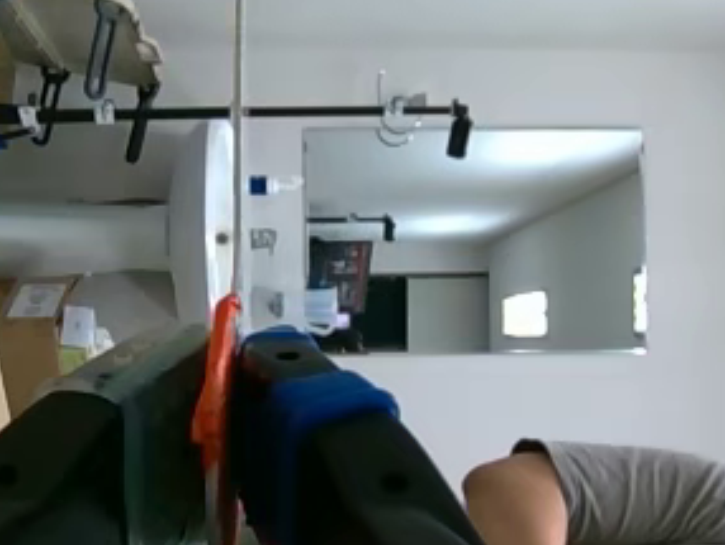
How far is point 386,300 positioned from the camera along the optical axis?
272.6cm

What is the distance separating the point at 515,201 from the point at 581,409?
609 millimetres

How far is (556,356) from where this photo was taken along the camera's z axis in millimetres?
2557

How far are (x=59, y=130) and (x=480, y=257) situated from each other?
1166mm

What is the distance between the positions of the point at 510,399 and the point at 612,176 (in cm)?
67.0

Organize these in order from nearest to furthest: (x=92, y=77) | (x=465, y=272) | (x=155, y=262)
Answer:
(x=92, y=77) < (x=155, y=262) < (x=465, y=272)

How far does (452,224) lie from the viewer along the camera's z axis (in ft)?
9.07

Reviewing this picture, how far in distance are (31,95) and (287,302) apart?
79.0cm

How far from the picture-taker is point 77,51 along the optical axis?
2.28 m

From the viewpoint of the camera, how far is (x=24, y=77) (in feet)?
7.65

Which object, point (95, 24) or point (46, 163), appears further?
point (46, 163)

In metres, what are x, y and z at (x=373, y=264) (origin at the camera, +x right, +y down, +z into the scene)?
(0.029, -0.018, 2.742)

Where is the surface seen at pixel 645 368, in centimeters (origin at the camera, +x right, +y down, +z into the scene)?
(72.0, 24.8, 255.3)

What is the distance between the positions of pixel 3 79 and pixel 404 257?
3.741ft

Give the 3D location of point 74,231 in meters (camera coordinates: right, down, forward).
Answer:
(-0.676, -0.094, 2.310)

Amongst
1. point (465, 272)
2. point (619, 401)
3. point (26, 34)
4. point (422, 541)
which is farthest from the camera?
point (465, 272)

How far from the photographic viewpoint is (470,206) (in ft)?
8.96

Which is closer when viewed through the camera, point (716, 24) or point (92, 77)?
point (92, 77)

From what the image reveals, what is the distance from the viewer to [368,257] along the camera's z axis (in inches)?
106.31

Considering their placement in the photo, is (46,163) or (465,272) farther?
(465,272)

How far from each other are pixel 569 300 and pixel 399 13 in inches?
35.93

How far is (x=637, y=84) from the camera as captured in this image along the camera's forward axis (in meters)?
2.59

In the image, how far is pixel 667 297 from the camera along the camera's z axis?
256.5 centimetres
